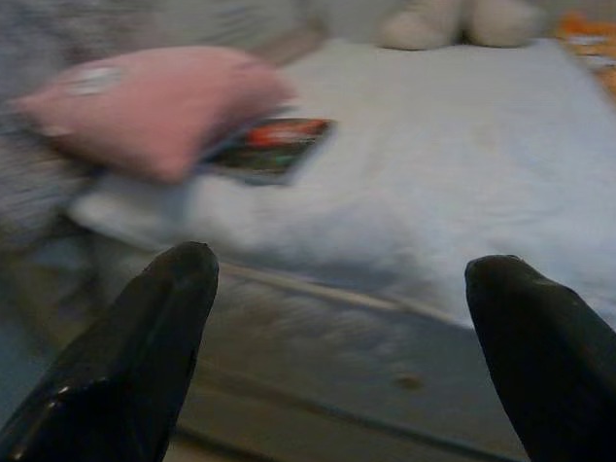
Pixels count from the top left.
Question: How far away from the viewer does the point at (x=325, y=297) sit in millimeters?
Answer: 456 millimeters

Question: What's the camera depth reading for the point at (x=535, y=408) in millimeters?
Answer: 71 millimeters

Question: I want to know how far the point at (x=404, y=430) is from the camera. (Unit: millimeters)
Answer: 522 millimeters

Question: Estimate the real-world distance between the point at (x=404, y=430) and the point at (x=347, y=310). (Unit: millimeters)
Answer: 207 millimeters

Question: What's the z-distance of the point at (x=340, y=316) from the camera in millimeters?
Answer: 457 millimeters

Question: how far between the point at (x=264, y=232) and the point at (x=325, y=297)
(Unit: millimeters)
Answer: 107 millimeters

